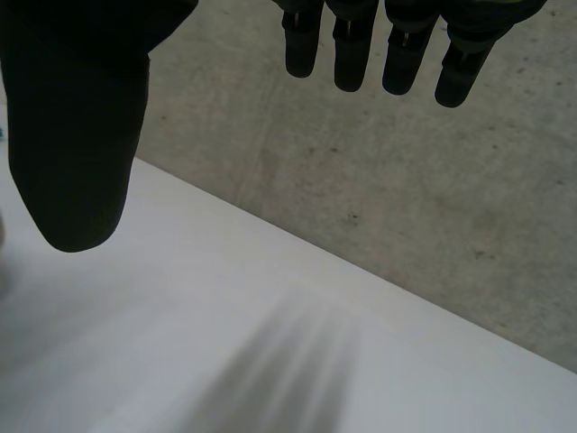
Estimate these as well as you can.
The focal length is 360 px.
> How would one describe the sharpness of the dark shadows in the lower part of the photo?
Soft and blurred
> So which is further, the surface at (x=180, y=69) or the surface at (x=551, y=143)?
The surface at (x=180, y=69), I'd say.
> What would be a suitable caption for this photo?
A robotic gripper extends over a plain surface beside a mottled, concrete-like background.
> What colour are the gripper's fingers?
The gripper's fingers are black.
